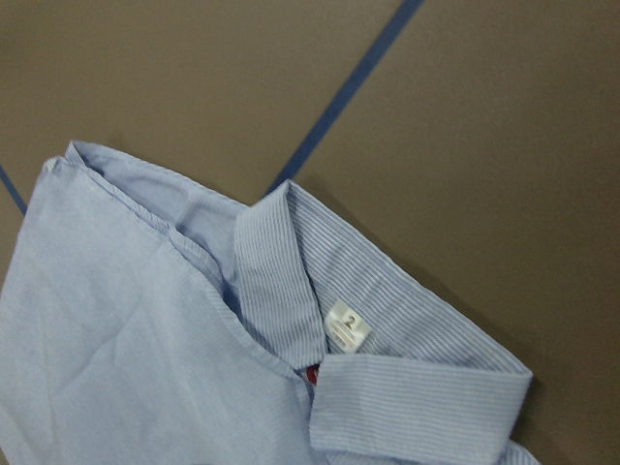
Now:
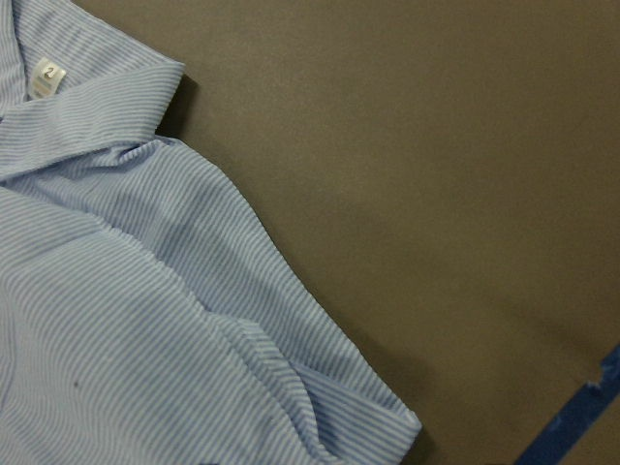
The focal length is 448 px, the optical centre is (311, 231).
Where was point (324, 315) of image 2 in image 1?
out of view
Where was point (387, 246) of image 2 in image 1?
out of view
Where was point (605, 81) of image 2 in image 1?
out of view
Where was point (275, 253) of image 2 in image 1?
out of view
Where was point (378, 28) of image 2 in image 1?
out of view
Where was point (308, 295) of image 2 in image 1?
out of view
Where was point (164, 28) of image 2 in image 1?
[492, 303]
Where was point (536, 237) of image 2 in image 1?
out of view
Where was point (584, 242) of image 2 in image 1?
out of view
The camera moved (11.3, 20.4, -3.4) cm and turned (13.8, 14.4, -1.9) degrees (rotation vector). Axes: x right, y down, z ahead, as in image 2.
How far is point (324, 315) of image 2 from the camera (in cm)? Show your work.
Match in image 1: out of view, so can't triangulate
Depth ≈ 18.9 cm
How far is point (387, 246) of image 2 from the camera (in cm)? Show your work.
Match in image 1: out of view, so can't triangulate
Depth ≈ 18.8 cm
